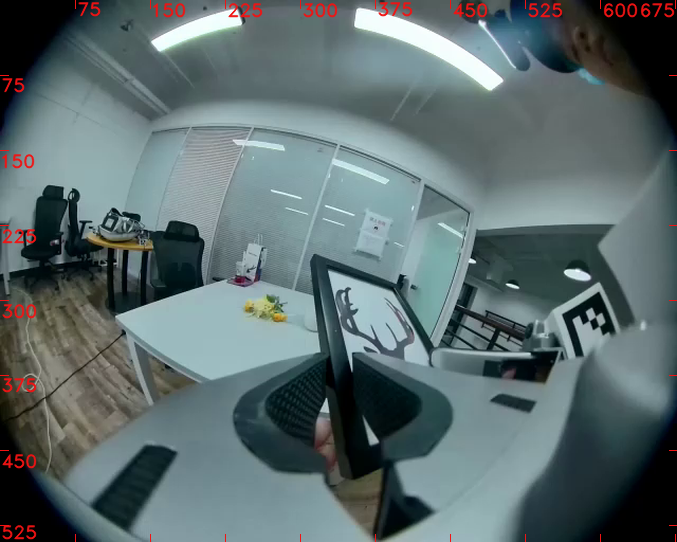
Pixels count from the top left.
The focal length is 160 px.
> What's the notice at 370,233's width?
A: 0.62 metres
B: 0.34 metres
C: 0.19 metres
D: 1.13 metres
B: 0.34 metres
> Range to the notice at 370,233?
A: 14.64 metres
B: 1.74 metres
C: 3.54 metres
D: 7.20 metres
B: 1.74 metres
